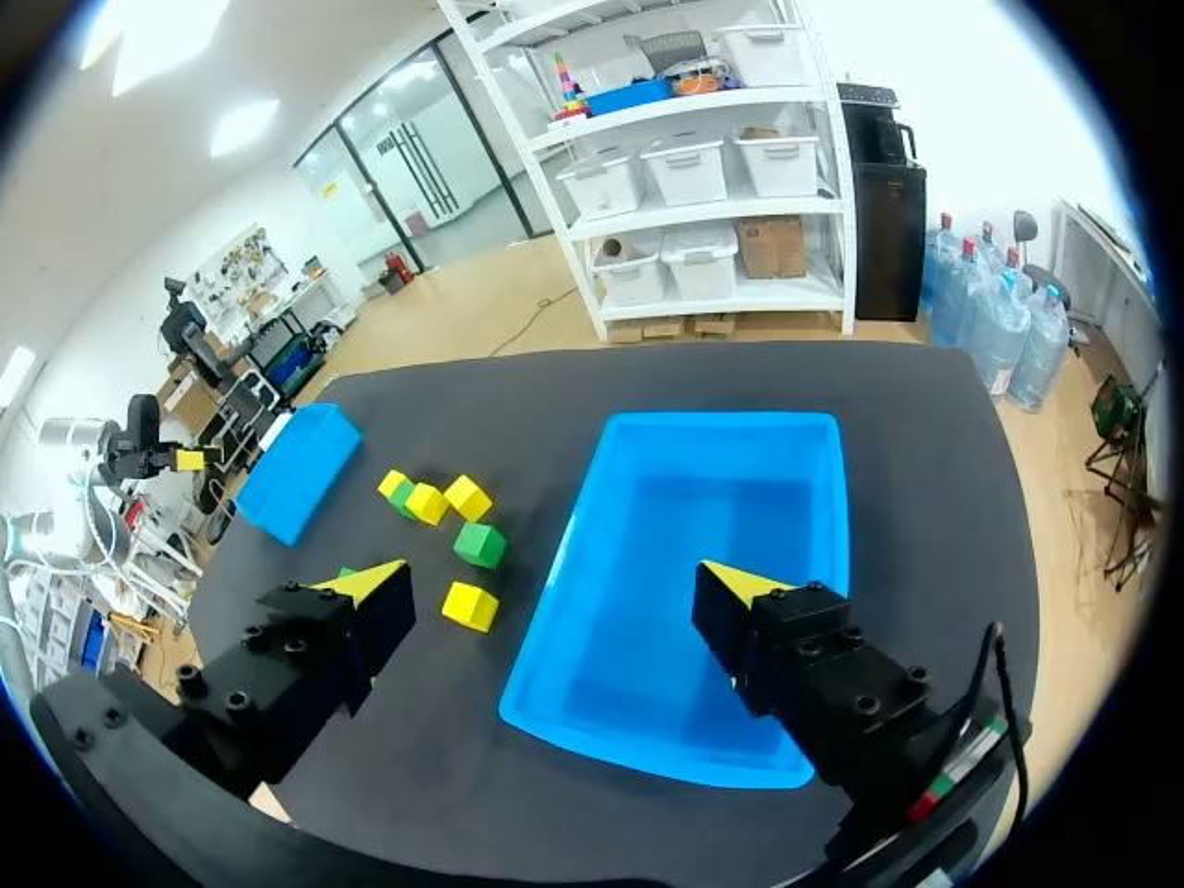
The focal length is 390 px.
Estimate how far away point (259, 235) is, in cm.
296.8
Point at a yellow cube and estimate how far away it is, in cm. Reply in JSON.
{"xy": [470, 605], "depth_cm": 27.7}
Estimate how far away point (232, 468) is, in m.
2.65
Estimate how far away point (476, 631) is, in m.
0.29
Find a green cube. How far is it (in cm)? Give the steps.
Pixel: (478, 544)
Edges: (459, 534), (502, 555)
Span in the image = √((502 − 459)² + (555 − 534)²) = 48 px
True span ≈ 4.2 cm
Distance from the camera = focal length × true span / span in the image = 390 × 4.2 / 48 = 34.1 cm
